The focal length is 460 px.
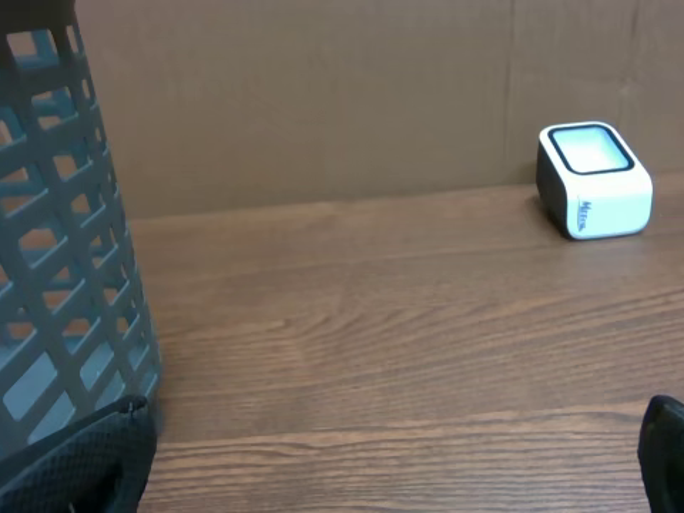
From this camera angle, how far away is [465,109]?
1.849 feet

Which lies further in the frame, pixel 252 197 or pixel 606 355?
pixel 252 197

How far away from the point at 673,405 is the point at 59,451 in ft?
0.331

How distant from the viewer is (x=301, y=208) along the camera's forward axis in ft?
2.025

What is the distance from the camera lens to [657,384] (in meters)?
0.289

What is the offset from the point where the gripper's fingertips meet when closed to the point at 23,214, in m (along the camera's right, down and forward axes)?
(-0.132, -0.050, 0.097)

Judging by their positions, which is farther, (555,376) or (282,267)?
(282,267)

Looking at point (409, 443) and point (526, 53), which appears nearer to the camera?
point (409, 443)

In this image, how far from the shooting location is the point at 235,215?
62.5 centimetres

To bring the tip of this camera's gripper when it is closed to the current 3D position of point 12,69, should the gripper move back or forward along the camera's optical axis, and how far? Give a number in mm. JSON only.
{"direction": "forward", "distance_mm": 92}

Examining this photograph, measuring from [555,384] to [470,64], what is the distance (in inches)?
15.48

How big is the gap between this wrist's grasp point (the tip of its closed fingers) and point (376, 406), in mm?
228

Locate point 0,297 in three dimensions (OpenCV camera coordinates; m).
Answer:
(-0.126, 0.015, 0.184)

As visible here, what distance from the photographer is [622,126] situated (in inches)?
21.87

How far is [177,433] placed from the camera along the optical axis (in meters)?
0.319

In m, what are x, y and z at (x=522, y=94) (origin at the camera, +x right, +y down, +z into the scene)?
(0.222, -0.199, 0.549)

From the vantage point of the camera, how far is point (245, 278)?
1.581 ft

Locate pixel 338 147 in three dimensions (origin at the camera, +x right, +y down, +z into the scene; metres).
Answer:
(-0.003, -0.141, 0.603)

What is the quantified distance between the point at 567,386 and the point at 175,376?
0.288 m

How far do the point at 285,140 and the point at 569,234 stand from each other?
36.2cm

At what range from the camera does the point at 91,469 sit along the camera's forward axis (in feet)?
0.246

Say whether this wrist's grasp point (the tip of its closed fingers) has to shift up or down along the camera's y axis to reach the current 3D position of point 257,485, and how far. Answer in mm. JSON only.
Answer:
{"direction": "down", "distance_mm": 100}

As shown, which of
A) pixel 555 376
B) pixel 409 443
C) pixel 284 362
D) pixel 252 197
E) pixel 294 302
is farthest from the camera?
pixel 252 197

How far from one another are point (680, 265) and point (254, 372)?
38.9cm

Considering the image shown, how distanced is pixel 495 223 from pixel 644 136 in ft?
0.823

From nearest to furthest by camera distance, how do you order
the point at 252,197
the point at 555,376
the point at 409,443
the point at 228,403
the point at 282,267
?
the point at 409,443 → the point at 555,376 → the point at 228,403 → the point at 282,267 → the point at 252,197

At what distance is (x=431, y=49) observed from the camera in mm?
534
